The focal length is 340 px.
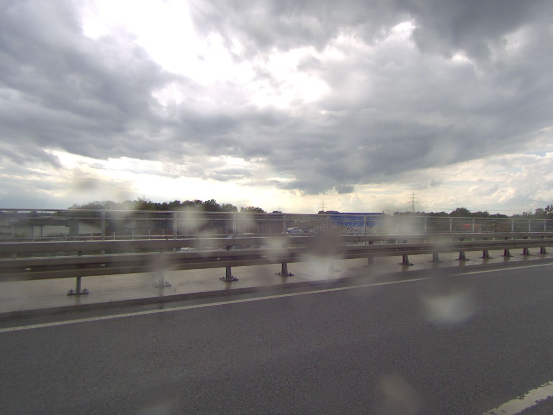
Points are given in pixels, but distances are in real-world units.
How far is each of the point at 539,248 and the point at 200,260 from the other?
45.7 ft

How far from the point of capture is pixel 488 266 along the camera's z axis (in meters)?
9.39

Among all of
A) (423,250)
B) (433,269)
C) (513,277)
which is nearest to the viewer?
(513,277)

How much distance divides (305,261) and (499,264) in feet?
19.5

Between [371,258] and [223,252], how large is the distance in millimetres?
5170

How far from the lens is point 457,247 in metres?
10.4

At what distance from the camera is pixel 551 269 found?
9.34 meters

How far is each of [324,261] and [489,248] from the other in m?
8.52

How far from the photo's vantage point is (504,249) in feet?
40.1

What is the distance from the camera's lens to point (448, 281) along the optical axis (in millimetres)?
7312

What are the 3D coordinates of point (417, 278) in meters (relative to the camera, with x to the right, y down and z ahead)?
(3.15, 1.52, 7.59)

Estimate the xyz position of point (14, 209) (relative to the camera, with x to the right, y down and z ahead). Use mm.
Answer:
(-5995, 32, 7783)

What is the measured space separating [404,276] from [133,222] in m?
6.94

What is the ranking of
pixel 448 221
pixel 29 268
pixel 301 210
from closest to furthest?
1. pixel 29 268
2. pixel 301 210
3. pixel 448 221

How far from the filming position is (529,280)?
7540 mm

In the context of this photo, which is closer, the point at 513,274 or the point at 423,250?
the point at 513,274

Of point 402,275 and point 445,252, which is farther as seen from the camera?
point 445,252

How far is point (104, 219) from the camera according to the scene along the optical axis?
8.67 m

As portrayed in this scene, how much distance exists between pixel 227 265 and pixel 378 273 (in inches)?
140

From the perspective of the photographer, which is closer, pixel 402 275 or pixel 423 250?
pixel 402 275

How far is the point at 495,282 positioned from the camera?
7.27 m

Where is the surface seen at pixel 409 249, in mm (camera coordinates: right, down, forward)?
(3622, 1113, 9266)

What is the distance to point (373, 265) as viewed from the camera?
8.71m
